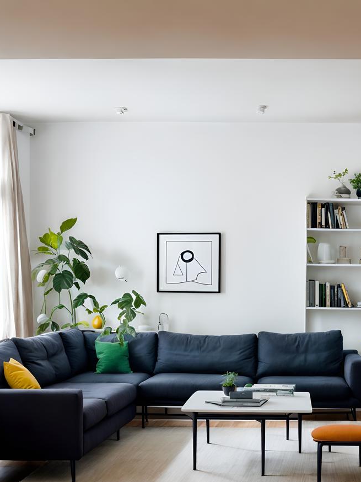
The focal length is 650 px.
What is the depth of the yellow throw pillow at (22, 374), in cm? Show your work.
Opposite edges: (9, 358), (32, 389)
True span ≈ 28.2 cm
Span in pixels = √((32 - 9)² + (389 - 358)²) = 39 px
Depth = focal length · true span / span in pixels = 650 · 28.2 / 39 = 470.0 cm
